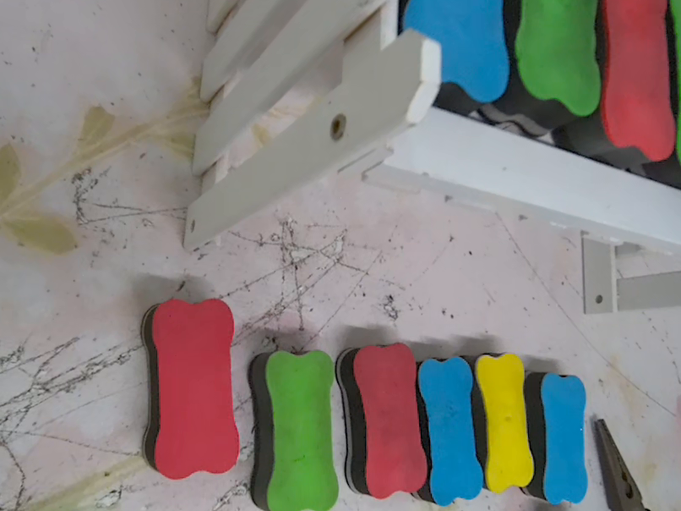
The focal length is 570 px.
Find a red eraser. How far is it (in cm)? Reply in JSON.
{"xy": [191, 440], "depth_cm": 24.2}
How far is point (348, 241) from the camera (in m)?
0.32
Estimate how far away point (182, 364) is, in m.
0.24
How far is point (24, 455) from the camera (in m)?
0.23
